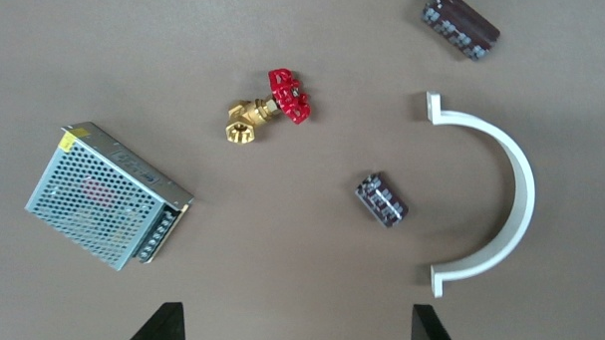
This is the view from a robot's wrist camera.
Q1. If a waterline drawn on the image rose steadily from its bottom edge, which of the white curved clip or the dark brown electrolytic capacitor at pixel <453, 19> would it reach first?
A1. the white curved clip

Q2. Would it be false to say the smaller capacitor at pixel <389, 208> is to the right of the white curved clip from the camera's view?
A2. yes

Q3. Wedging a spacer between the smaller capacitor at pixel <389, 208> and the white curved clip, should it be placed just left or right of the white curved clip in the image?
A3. left

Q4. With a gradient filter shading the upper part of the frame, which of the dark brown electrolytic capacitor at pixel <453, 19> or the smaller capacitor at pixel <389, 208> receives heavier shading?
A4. the dark brown electrolytic capacitor

